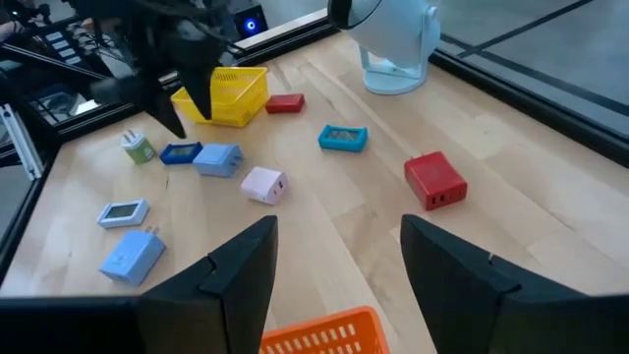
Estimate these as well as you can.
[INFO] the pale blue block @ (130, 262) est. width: 4.9cm.
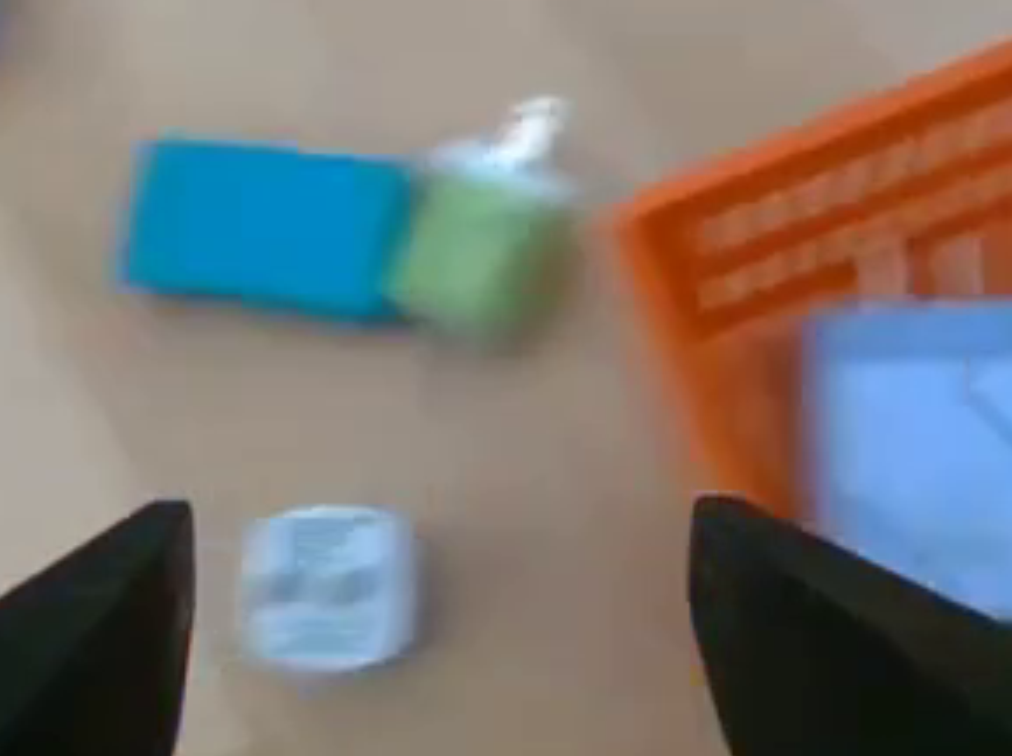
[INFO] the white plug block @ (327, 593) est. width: 3.3cm.
